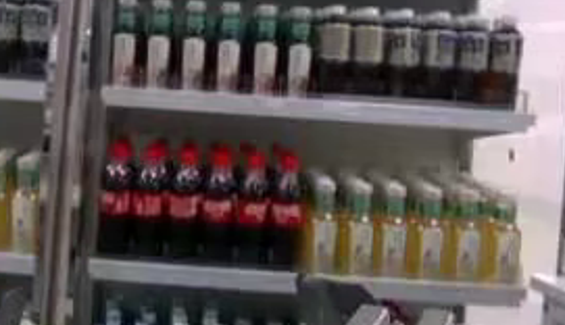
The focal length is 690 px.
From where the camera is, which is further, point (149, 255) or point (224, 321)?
point (224, 321)

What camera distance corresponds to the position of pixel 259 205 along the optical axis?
56.53 inches

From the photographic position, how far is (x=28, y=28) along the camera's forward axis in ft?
4.514

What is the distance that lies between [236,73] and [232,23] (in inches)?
4.14

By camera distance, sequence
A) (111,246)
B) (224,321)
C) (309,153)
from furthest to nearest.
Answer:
(309,153) → (224,321) → (111,246)

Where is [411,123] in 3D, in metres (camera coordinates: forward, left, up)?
(1.470, -0.252, 0.078)

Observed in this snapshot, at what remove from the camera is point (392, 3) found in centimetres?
178.9

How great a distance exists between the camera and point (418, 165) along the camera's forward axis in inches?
71.82

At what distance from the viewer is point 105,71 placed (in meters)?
1.403

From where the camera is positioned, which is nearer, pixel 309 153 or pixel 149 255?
pixel 149 255

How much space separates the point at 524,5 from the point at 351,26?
634 mm

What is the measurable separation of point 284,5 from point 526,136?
67.7 cm

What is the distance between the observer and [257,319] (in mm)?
1621

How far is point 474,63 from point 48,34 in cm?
87.9

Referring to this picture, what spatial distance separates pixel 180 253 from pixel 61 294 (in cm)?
26.4

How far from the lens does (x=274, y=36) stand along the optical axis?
1.459m

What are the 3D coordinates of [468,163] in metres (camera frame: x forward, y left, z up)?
(1.844, -0.449, -0.002)

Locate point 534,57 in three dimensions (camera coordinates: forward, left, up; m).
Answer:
(1.895, -0.623, 0.268)

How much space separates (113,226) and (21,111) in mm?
462

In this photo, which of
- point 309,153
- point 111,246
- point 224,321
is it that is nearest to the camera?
point 111,246

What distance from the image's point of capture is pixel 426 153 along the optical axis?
6.019 feet

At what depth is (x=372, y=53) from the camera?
1477 millimetres
